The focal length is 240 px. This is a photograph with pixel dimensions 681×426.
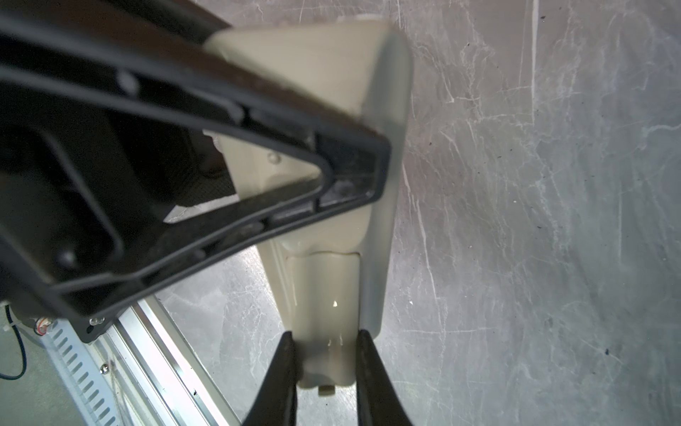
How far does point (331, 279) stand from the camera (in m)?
0.078

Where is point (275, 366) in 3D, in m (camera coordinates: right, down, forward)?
(-0.017, 0.047, 0.074)

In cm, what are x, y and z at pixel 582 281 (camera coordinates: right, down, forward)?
(20.8, 5.8, 19.7)

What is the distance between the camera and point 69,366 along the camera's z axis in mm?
270

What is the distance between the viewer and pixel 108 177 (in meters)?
0.051

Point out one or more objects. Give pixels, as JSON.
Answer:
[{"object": "rectangular battery cover", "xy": [324, 291]}]

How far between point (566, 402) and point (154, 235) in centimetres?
30.7

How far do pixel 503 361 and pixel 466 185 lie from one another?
0.144 metres

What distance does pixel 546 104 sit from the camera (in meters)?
0.208

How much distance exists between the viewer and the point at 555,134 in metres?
0.206

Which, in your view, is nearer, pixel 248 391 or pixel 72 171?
pixel 72 171

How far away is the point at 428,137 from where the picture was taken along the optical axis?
0.222 metres

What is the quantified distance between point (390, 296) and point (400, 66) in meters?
0.203

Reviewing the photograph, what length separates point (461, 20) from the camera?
0.223m

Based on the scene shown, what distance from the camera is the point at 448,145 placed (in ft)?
0.718

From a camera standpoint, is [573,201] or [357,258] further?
[573,201]

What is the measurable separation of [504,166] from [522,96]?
61 mm

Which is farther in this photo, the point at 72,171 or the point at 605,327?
the point at 605,327
